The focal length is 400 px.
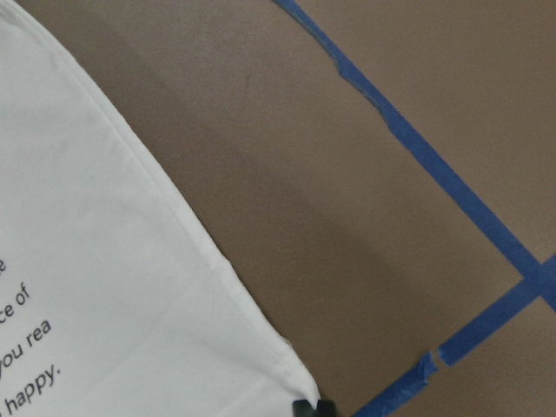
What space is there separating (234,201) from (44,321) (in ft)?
0.411

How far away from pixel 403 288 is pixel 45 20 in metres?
0.269

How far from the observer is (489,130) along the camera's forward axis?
20.3 cm

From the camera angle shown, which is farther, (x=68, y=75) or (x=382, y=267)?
(x=68, y=75)

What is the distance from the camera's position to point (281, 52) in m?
0.226

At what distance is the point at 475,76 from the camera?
0.681 ft

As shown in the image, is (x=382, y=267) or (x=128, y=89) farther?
(x=128, y=89)

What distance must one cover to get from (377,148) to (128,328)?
0.163 meters

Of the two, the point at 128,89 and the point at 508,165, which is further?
the point at 128,89

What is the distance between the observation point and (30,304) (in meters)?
0.226

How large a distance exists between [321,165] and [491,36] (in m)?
0.111

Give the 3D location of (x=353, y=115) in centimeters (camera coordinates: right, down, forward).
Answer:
(4.0, -4.9, 21.5)

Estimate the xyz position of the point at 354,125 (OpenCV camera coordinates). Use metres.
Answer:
(0.040, -0.044, 0.214)

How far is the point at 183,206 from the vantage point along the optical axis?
0.218m

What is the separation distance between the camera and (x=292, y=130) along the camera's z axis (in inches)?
8.62

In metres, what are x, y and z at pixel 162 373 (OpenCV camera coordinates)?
(-0.060, 0.086, 0.207)

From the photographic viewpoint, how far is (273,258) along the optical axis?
0.211 metres

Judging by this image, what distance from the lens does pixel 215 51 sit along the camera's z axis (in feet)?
0.762

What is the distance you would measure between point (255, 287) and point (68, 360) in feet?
0.360

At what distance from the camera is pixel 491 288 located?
193 mm

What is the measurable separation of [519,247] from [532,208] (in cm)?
2.0
